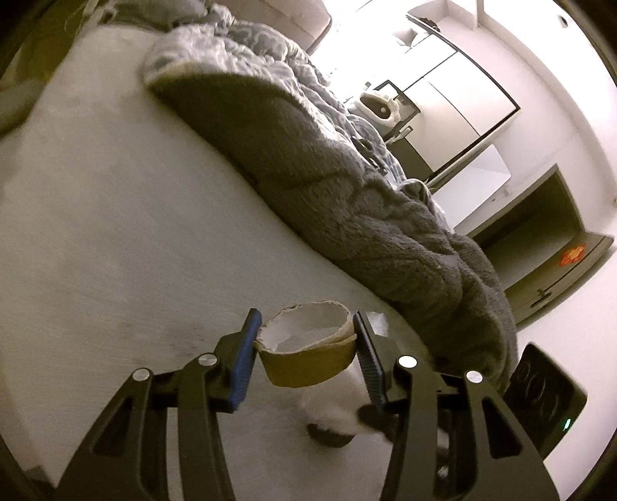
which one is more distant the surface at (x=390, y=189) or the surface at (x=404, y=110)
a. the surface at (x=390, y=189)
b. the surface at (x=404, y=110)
b
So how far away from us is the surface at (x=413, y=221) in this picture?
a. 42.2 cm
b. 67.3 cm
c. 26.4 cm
a
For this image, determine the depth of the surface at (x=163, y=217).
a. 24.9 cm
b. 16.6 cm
b
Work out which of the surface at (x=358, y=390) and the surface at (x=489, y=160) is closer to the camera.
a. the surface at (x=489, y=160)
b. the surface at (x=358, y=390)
b
